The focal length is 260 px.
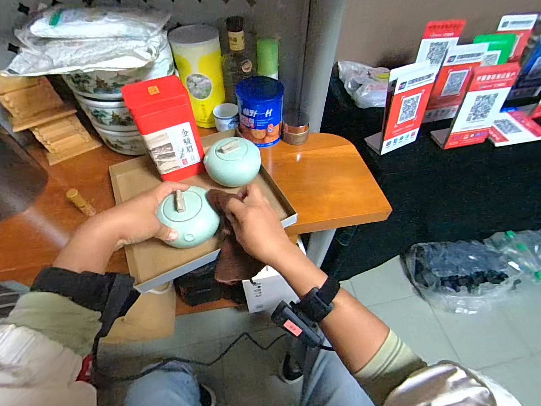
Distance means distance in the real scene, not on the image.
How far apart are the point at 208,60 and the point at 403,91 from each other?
40.5 cm

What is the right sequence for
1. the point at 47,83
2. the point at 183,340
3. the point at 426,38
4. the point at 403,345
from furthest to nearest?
the point at 183,340 → the point at 426,38 → the point at 47,83 → the point at 403,345

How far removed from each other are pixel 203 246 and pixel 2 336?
26.1 centimetres

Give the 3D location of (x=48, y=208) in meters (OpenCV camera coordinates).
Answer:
(-0.471, 0.012, 0.546)

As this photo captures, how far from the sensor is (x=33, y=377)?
20.0cm

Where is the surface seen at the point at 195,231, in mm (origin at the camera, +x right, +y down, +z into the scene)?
(-116, 44, 398)

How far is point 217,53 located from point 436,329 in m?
1.293

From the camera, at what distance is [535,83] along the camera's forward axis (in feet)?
2.316

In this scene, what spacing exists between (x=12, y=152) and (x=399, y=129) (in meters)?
0.775

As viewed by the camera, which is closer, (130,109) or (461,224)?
(130,109)

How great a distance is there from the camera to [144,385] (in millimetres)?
516

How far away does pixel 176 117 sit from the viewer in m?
0.439

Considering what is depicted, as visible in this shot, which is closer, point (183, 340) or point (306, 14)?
point (306, 14)

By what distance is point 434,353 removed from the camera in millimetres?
1124

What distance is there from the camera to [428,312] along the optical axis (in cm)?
111.2

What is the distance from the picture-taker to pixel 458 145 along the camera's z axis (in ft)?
2.024

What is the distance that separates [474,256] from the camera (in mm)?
1104

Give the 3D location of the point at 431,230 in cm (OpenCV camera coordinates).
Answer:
(70.1, 12.0, 112.8)

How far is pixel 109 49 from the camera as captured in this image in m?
0.401

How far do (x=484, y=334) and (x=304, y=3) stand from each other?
1355mm

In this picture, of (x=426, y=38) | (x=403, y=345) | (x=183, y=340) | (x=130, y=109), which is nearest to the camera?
(x=403, y=345)

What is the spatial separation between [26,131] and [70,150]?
0.259ft

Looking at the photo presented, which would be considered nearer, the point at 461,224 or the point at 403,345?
the point at 403,345
